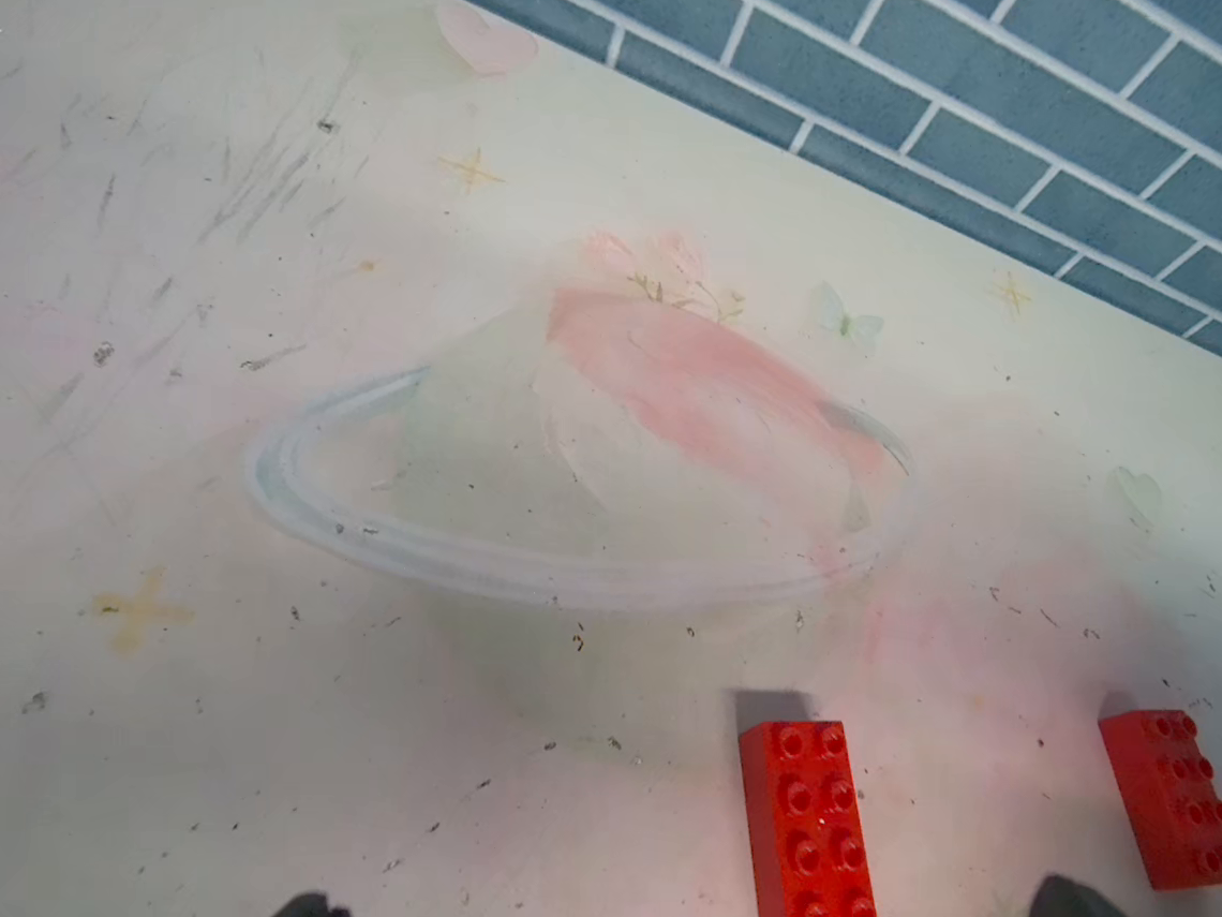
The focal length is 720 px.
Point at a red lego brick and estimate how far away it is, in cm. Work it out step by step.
Location: (815, 898)
Endpoints: (750, 843), (861, 828)
Size in pixels = sqrt((861 - 750)^2 + (843 - 828)^2) = 112 px
Physical size: about 3.6 cm
Distance = focal length * physical size / size in pixels = 720 * 3.6 / 112 = 23.1 cm
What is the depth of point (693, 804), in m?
0.235
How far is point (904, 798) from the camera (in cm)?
26.5
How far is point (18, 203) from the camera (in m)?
0.241
